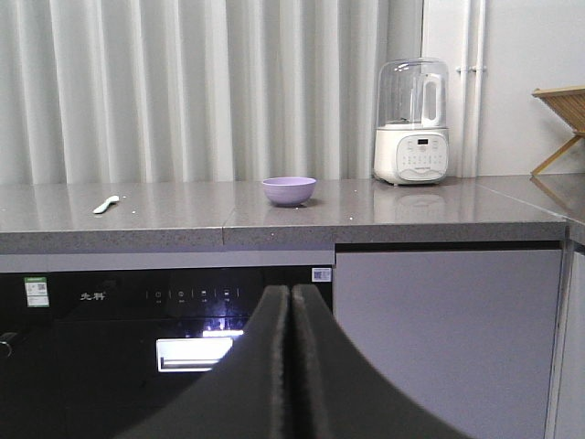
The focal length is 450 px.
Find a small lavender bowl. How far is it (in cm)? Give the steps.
Position in the image: (285, 191)
Opposite edges: (264, 191), (313, 191)
Span in the image = 313 − 264 = 49 px
True span ≈ 11.5 cm
Distance from the camera = focal length × true span / span in the image = 450 × 11.5 / 49 = 105.6 cm
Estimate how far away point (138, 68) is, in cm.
147.0
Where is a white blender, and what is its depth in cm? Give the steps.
Position in the image: (411, 155)
Opposite edges: (410, 59), (410, 184)
Span in the image = 184 − 59 = 125 px
True span ≈ 36.1 cm
Distance from the camera = focal length × true span / span in the image = 450 × 36.1 / 125 = 130.0 cm
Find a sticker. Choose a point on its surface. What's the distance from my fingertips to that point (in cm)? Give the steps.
Where the fingertips would meet: pixel (293, 317), depth ≈ 12.0 cm
Sticker: pixel (35, 285), depth ≈ 93.9 cm
Ahead = object depth − fingertip depth = 93.9 − 12.0 = 81.9 cm
Right of the fingertips ≈ -53.0 cm
Down from the fingertips ≈ 13.8 cm
Total distance = √(ahead² + right² + down²) = √(81.9² + (-53.0)² + 13.8²) = 98.5 cm
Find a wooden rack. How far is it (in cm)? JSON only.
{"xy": [565, 101], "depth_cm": 133.2}
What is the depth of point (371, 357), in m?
0.97
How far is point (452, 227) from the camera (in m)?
0.90
